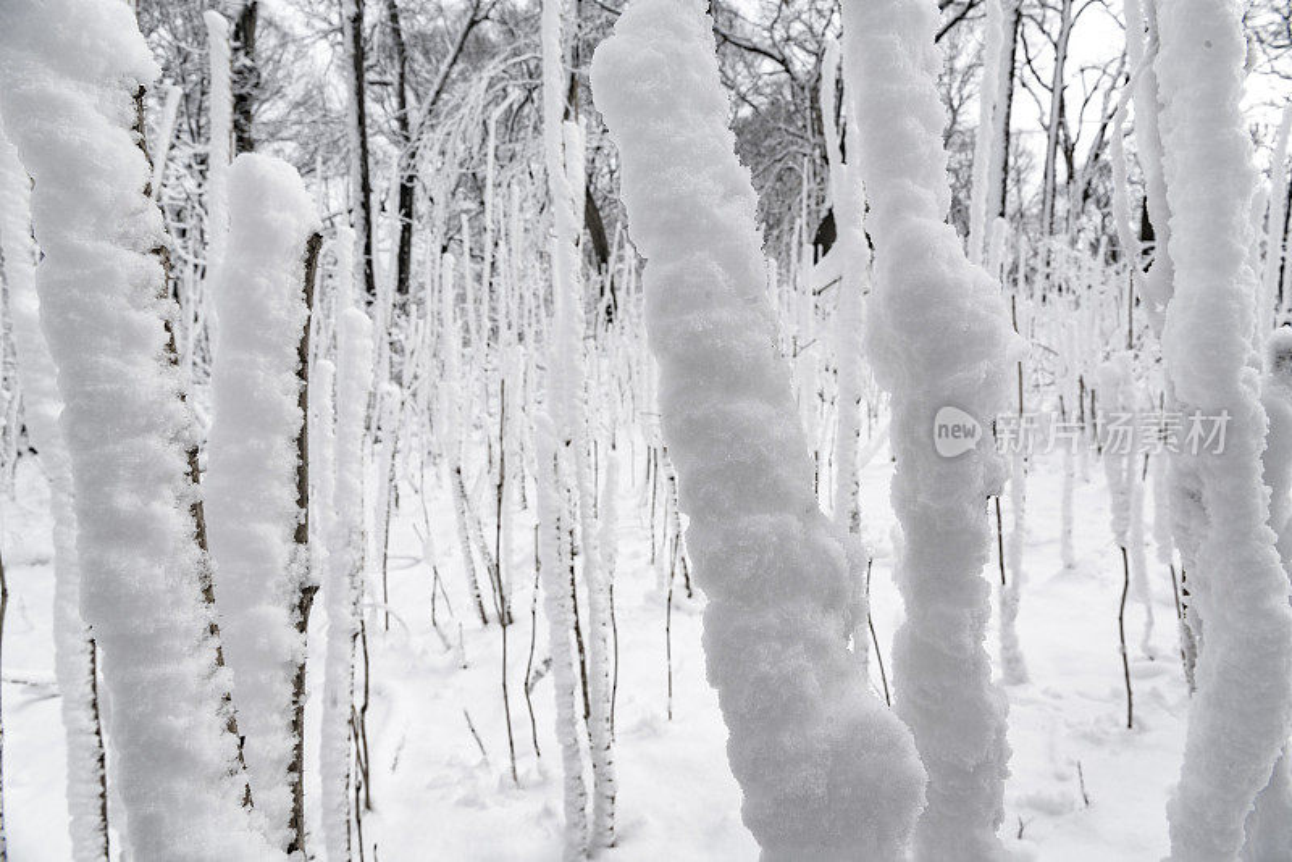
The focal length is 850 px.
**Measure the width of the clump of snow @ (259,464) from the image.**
Approximately 8.5 cm.

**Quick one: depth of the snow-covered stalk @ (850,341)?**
Approximately 125.3 cm.

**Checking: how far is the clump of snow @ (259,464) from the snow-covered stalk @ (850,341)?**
Approximately 82.0 cm.

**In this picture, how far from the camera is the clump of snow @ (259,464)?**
Approximately 82.5 cm.

